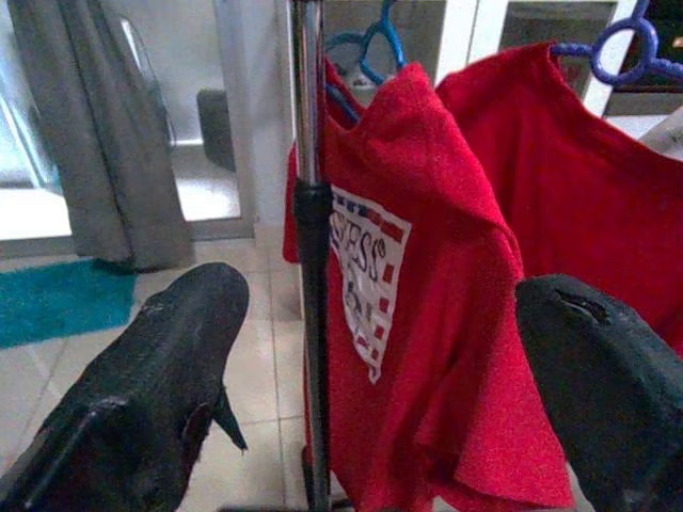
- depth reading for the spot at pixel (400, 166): 27.2 centimeters
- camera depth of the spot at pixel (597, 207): 32.5 centimeters
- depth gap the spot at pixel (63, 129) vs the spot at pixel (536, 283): 90.6 centimeters
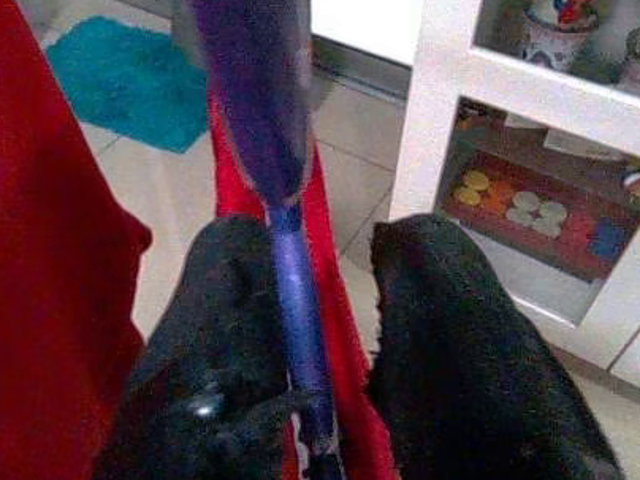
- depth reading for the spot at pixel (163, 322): 7.5 centimeters
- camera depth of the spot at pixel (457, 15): 67.8 centimeters
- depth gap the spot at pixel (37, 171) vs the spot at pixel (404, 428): 21.8 centimeters
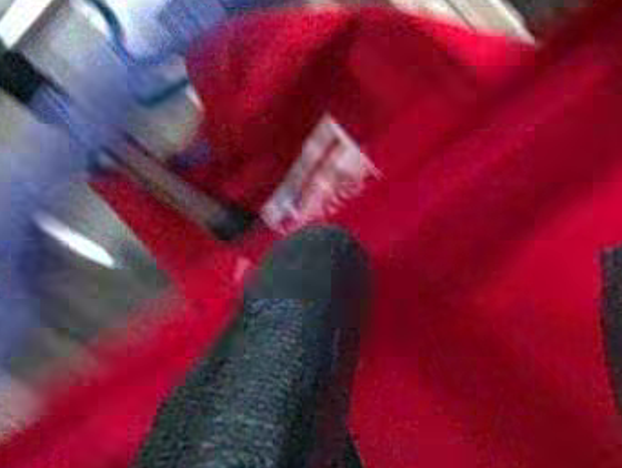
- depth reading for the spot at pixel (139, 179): 54.7 centimeters
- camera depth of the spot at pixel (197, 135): 52.1 centimeters
